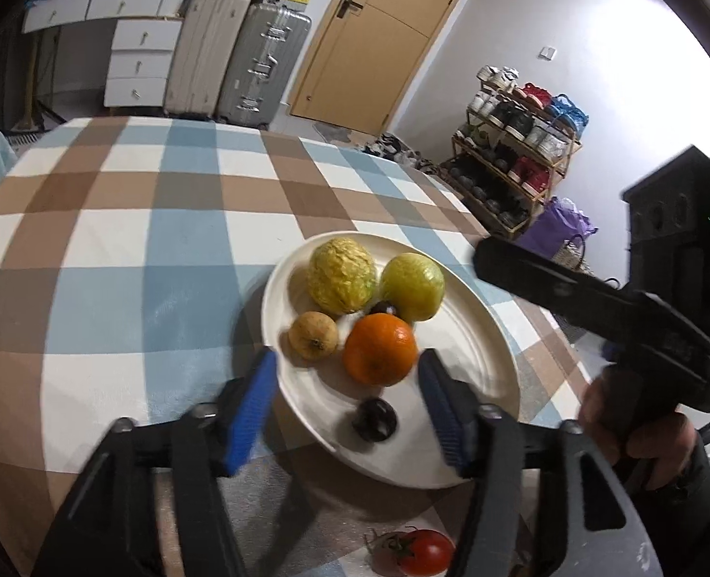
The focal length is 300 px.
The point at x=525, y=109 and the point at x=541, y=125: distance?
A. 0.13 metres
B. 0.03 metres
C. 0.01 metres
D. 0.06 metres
A
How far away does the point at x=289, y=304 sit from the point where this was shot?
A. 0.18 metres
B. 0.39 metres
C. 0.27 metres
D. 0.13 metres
A
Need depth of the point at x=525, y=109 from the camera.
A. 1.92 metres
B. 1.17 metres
B
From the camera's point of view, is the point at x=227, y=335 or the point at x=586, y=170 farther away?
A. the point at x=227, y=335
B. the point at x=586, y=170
B
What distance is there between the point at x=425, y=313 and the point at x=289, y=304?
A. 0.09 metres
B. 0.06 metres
A
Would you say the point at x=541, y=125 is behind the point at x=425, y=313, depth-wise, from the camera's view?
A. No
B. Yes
B
